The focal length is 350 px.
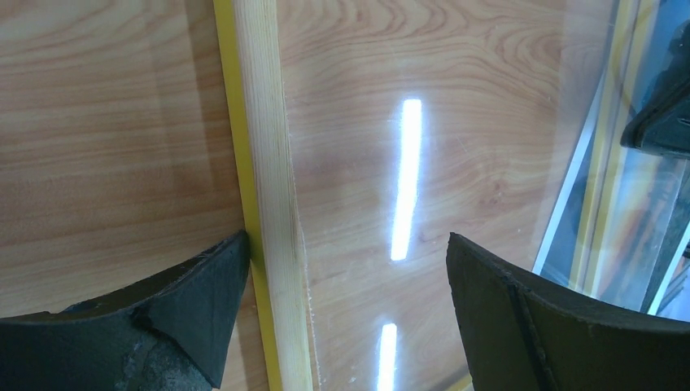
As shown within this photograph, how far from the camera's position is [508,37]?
0.220 m

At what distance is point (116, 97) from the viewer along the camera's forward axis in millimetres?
115

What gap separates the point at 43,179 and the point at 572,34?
32.5 centimetres

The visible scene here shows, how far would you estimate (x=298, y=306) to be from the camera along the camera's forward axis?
0.166 meters

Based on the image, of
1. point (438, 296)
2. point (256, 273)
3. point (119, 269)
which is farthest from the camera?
point (438, 296)

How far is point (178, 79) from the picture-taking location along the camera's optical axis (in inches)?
4.86

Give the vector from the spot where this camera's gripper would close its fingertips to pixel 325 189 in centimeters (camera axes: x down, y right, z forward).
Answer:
(-2.2, -1.1, 2.1)

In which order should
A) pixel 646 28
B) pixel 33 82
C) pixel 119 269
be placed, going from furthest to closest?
pixel 646 28, pixel 119 269, pixel 33 82

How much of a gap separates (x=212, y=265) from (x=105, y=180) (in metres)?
0.051

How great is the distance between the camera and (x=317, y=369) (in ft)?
0.651

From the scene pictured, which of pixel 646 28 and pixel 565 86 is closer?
pixel 565 86

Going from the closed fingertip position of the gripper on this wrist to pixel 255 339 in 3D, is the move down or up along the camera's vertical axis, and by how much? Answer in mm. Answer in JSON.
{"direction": "down", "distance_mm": 51}

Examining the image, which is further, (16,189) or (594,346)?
(16,189)

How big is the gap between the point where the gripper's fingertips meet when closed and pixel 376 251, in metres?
0.056

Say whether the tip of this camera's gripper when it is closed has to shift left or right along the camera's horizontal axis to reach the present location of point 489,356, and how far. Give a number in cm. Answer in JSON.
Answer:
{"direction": "right", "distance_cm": 4.2}

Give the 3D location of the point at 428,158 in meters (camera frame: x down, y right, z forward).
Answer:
(-0.024, 0.045, 0.206)

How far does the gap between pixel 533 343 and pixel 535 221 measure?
25.3cm

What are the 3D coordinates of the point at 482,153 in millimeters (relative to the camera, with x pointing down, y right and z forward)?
(-30, 87, 235)

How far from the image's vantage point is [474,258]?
11.7 centimetres

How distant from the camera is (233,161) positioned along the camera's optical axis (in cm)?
14.2

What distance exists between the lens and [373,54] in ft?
0.548

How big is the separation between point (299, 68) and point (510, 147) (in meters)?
0.173

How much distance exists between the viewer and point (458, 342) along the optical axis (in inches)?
11.00

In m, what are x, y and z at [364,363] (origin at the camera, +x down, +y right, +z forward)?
(0.104, 0.009, 0.221)

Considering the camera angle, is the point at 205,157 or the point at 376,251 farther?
the point at 376,251

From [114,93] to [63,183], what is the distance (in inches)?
1.32

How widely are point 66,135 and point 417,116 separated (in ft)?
0.501
